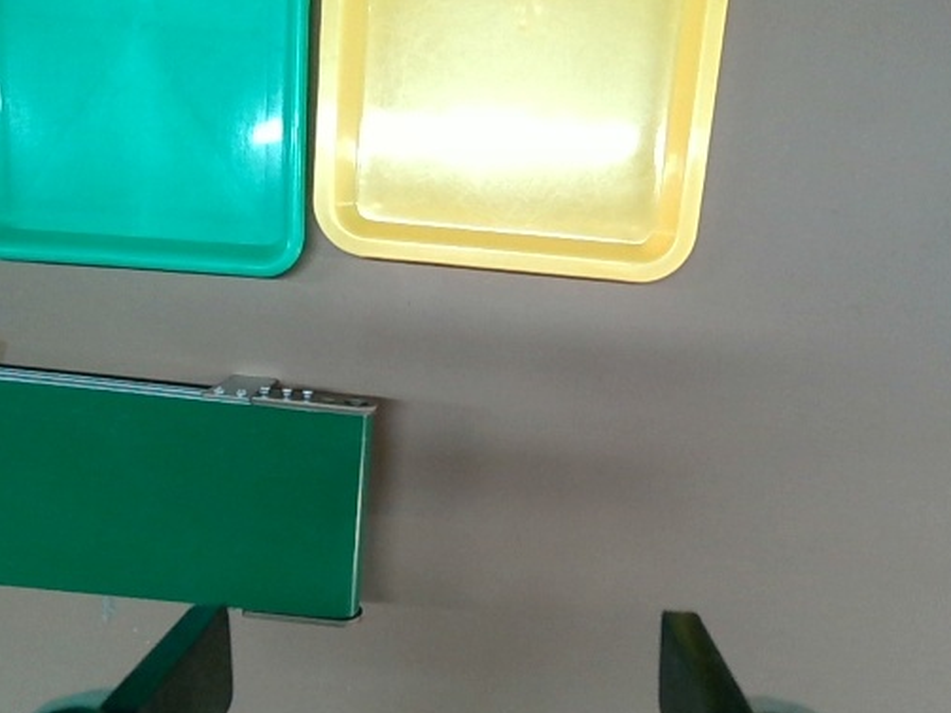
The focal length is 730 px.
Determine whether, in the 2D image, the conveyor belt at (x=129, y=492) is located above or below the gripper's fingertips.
above
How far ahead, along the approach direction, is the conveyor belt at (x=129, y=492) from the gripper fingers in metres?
0.328 m
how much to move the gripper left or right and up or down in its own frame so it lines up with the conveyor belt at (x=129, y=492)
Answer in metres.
left by 0.239 m, then down by 0.067 m
